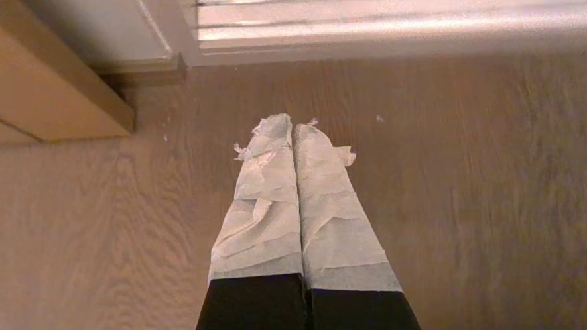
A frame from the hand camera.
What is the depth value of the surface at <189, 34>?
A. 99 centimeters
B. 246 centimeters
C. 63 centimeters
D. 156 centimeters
C
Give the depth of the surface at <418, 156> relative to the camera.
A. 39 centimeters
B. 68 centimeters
B
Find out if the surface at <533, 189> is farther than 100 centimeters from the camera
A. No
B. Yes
A
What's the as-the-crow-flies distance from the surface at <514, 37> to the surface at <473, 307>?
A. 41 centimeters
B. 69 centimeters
A
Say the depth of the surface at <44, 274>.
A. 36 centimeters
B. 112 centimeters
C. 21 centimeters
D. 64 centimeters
D
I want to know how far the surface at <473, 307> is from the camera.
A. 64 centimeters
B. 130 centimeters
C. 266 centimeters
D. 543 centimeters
A
